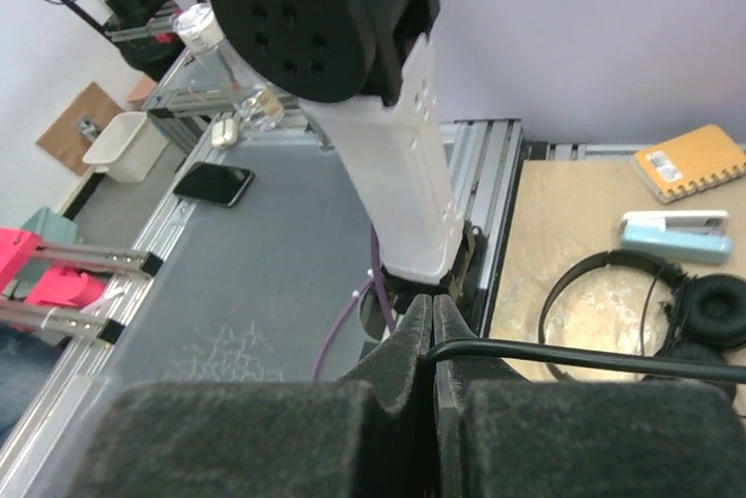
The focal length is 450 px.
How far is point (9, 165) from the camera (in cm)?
208.7
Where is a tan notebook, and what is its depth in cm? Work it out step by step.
Pixel: (692, 163)
Endpoints: (644, 181), (736, 146)
Span in pixels = √((736 - 644)² + (181 - 146)²) = 98 px
Actual span ≈ 11.1 cm
Distance = focal length × actual span / span in pixels = 450 × 11.1 / 98 = 51.0 cm
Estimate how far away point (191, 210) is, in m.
0.735
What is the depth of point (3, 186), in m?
2.069
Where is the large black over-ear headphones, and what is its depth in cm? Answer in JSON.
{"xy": [714, 311], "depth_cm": 39.7}
